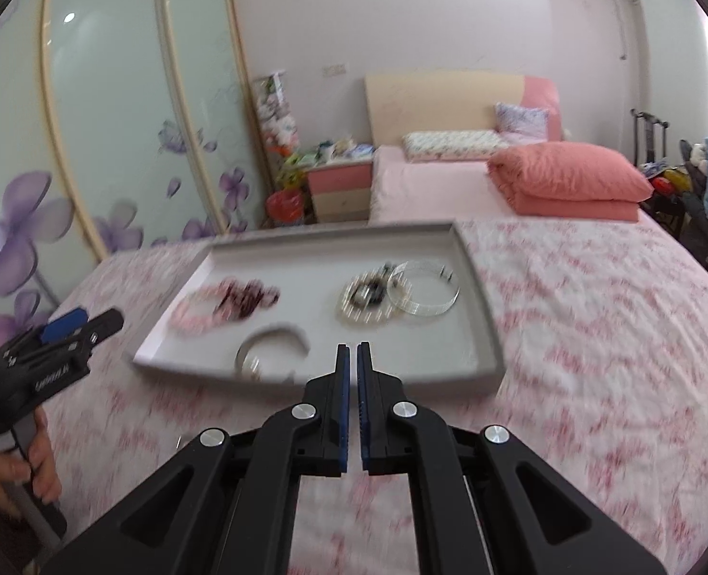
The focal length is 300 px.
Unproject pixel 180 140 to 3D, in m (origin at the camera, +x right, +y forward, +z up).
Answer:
(-0.915, 1.217, 0.764)

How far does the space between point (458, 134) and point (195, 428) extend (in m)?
2.059

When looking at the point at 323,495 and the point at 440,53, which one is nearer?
the point at 323,495

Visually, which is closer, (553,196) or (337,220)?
(553,196)

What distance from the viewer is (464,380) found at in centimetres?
16.6

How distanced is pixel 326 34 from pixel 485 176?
1.530 metres

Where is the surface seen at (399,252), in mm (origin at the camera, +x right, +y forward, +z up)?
(53, 339, 41)

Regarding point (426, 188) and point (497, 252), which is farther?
point (426, 188)

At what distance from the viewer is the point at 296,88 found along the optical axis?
180.6cm

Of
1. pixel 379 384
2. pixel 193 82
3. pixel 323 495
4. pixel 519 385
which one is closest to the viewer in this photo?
pixel 379 384

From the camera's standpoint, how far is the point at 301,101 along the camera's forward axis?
1867 millimetres

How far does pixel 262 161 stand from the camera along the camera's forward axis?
2.136 m

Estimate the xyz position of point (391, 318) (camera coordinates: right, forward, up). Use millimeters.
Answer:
(33, 261, -28)

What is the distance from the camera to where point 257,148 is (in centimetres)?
204.2

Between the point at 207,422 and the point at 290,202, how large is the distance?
189.0 centimetres

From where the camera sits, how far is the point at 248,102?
1.814 metres

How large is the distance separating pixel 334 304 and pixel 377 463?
22.4cm

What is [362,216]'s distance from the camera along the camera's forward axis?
2034mm

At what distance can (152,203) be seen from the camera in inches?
42.63

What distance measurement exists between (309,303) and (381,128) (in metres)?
1.975

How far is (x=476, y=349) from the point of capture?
216 millimetres

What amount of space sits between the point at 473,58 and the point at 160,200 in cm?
220.6

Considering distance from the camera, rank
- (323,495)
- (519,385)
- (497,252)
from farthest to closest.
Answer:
(497,252)
(519,385)
(323,495)
